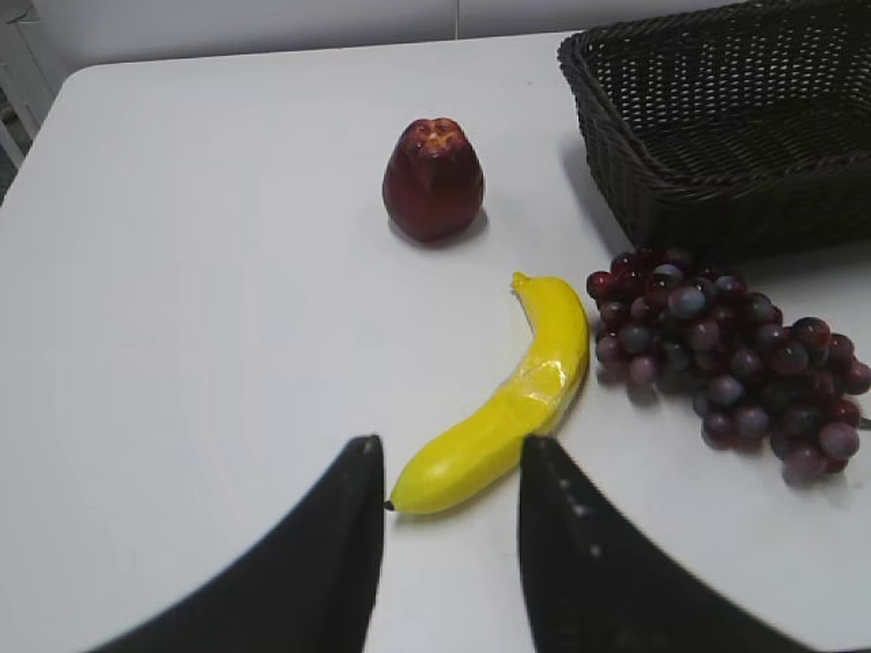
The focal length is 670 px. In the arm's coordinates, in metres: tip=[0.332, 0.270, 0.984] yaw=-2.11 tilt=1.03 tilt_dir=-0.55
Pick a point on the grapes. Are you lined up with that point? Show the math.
Grapes: pixel (728, 354)
Going straight down, the gripper lands: below the picture
Offset right in the picture ≈ 0.156 m
Offset up in the picture ≈ 0.158 m
Picture right, in the arm's axes = (cos(yaw), sin(yaw)) = (cos(-2.11), sin(-2.11)) = (-0.513, -0.858)
Picture up, in the arm's axes = (-sin(yaw), cos(yaw)) = (0.858, -0.513)
Move = offset right × picture right + offset up × picture up = 0.156 × (-0.513, -0.858) + 0.158 × (0.858, -0.513) = (0.056, -0.215) m
Target = tip + move = (0.332, 0.270) + (0.056, -0.215) = (0.388, 0.055) m
Length of the move = √(0.056² + (-0.215)²) = 0.222 m
Lined up (within 0.02 m)? 0.222 ≥ 0.02, so no
